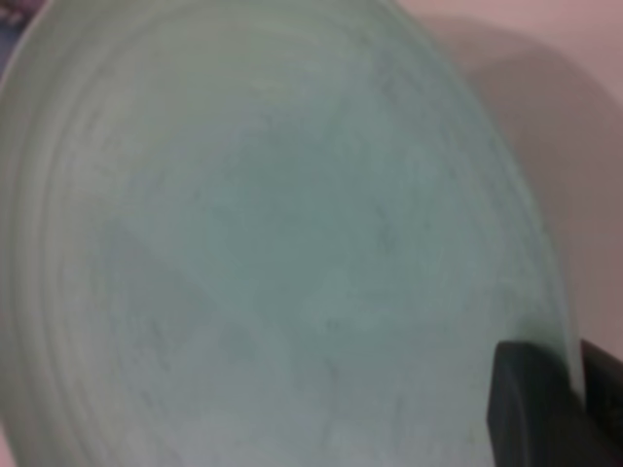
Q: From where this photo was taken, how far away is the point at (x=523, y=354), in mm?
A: Maybe 115 mm.
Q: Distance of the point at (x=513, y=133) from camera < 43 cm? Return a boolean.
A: true
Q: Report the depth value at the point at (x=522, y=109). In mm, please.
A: 183 mm from the camera.
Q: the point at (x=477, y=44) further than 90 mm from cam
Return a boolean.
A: true
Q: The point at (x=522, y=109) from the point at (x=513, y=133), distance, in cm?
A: Estimated: 0.8 cm.
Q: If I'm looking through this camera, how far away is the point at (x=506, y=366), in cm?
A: The depth is 11.3 cm.
